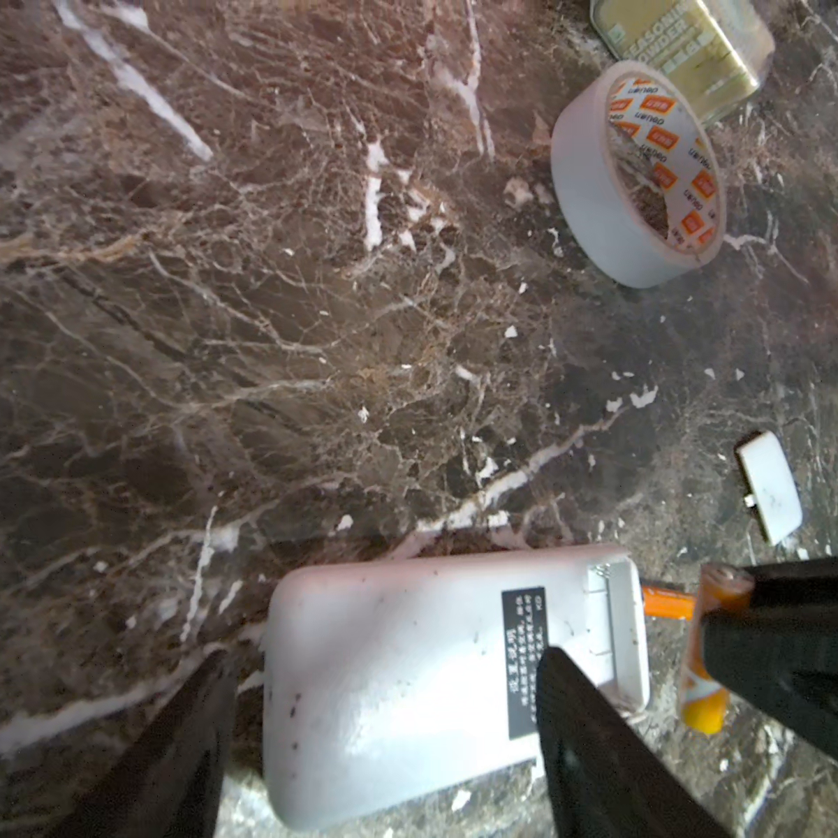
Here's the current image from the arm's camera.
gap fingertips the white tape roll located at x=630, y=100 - 258 mm
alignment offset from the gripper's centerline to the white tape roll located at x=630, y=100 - right by 123 mm, up by 109 mm
